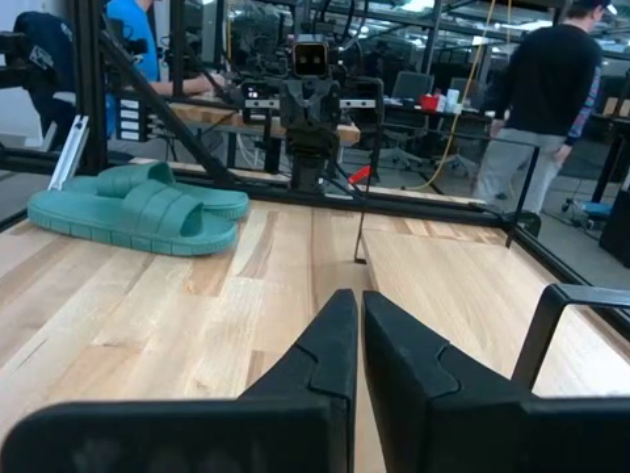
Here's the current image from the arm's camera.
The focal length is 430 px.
**Would you say the shelved sandal at (155, 221) is wider than 190mm?**
No.

**Find the depth of the shelved sandal at (155, 221).**
About 495mm from the camera.

**I need the actual distance from the teal slide at (112, 184) to the shelved sandal at (155, 221), not the on-screen one.**
About 153mm, straight-line.

**How long is the shelved sandal at (155, 221) at its longest point?**
Roughly 256mm.

**Please report the distance between the lens and the teal slide at (112, 184).**
Roughly 596mm from the viewpoint.

